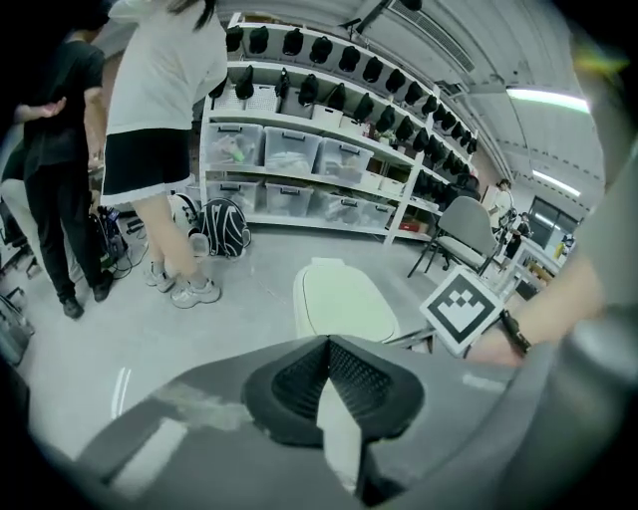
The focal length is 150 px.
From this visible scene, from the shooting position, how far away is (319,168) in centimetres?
110.3

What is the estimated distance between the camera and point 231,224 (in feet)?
2.852

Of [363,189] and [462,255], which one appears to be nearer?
[462,255]

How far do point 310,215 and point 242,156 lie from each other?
2.523ft

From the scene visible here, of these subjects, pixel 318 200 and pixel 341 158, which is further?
pixel 318 200

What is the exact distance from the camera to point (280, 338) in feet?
2.008

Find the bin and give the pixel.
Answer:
(341,298)

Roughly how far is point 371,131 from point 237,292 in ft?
5.558

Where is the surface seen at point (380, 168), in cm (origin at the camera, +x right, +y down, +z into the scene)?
(77.1, -116.6, 174.1)

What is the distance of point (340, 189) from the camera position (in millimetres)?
1323

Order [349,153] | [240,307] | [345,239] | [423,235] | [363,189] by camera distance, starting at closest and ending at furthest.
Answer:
1. [240,307]
2. [349,153]
3. [363,189]
4. [345,239]
5. [423,235]

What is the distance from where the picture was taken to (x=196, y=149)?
1156 mm

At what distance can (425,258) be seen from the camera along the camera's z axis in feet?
5.479

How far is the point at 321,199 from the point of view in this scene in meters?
1.308

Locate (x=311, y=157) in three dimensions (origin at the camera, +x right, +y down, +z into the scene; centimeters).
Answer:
(-7.8, -76.7, 103.5)

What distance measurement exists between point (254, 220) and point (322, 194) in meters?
0.641

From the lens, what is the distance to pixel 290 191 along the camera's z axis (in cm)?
120.3

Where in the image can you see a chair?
[461, 230]

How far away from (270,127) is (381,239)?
1.652 m
